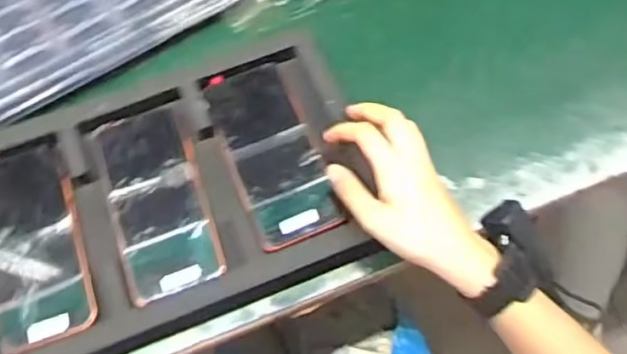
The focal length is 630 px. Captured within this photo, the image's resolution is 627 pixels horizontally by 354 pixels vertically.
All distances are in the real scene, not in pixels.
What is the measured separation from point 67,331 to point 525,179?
1.369 feet

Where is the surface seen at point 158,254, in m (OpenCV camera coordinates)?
(-0.131, 0.065, 0.536)

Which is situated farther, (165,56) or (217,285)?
(165,56)

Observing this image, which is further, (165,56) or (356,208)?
(165,56)

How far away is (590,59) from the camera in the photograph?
64.2cm

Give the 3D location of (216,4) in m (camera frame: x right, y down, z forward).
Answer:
(-0.096, -0.170, 0.627)

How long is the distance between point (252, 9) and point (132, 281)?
0.987 feet

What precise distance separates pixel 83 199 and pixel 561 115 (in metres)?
0.451

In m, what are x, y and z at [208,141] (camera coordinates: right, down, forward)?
(-0.095, -0.032, 0.575)

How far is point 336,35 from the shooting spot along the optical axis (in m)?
0.656

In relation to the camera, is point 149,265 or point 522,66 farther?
point 522,66

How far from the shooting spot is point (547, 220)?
1124mm

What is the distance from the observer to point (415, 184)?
506 mm

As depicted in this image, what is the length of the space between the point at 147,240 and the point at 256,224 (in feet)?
0.308

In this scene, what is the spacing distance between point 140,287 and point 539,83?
1.382ft

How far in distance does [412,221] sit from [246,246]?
145 mm

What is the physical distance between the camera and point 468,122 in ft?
2.025

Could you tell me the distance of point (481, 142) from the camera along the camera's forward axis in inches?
23.88

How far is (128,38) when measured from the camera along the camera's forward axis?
60.0 centimetres

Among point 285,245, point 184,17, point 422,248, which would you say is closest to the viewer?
point 422,248

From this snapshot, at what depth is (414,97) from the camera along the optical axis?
63.7 centimetres

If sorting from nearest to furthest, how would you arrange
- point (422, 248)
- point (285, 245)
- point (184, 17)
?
point (422, 248) < point (285, 245) < point (184, 17)

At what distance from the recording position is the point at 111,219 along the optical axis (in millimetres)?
551
